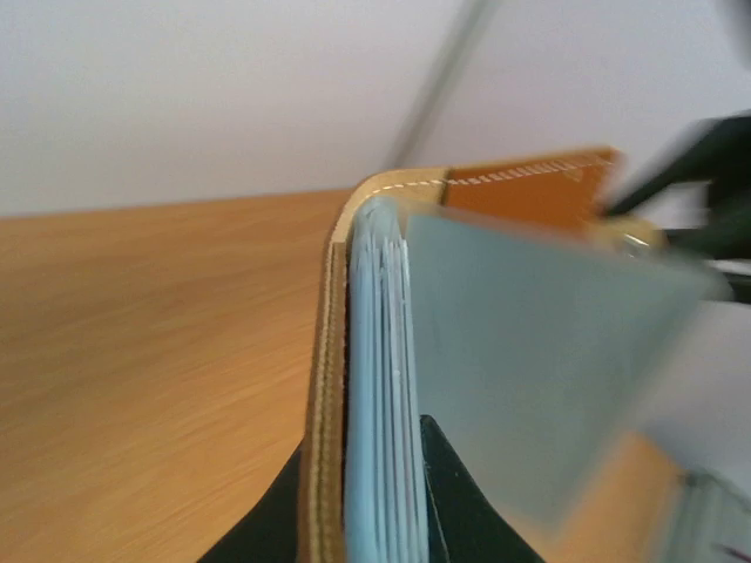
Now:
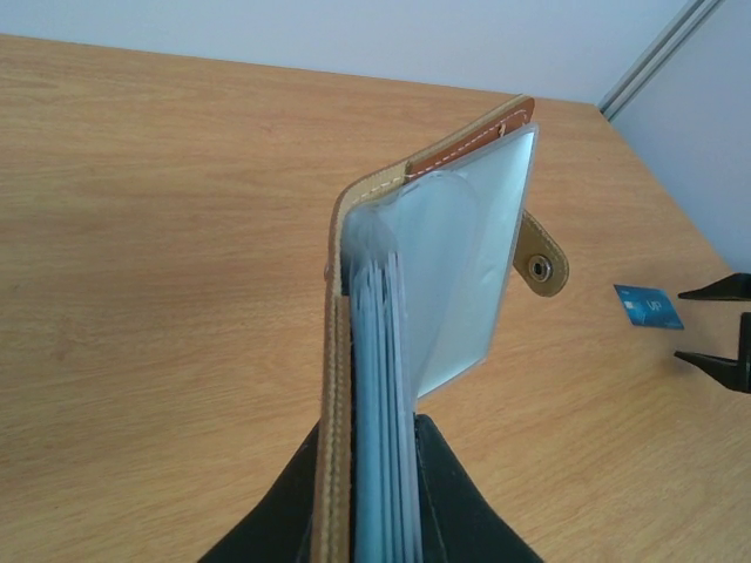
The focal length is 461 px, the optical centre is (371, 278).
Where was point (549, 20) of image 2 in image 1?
[318, 133]
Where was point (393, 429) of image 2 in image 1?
on the gripper
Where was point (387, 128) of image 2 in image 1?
[183, 252]
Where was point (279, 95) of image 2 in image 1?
[61, 242]
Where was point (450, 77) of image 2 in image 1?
[242, 191]
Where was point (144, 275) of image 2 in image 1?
out of view
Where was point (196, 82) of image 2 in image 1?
out of view
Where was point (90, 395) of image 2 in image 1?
out of view
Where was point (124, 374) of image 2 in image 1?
out of view
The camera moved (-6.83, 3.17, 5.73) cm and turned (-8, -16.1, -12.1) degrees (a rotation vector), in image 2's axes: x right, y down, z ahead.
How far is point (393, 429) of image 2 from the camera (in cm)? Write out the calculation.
Same point in image 1: it moves with the camera, so can't triangulate
Depth ≈ 6.6 cm
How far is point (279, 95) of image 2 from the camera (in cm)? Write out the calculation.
Same point in image 1: (61, 242)
Lens distortion: small
With the camera's turn undone = (61, 242) rotated by (8, 16.1, 12.1) degrees = (235, 140)
Parallax in y = 140 - 95 = 45 px
Pixels from centre = 140 - 278 = -138 px
Depth = (focal length · move down - pixels from centre · move ahead) / parallax = (461 · 3.17 - (-138) · 5.73) / 45 = (1461.37 - (-790.74)) / 45 = 2252.11 / 45 = 50.0 cm
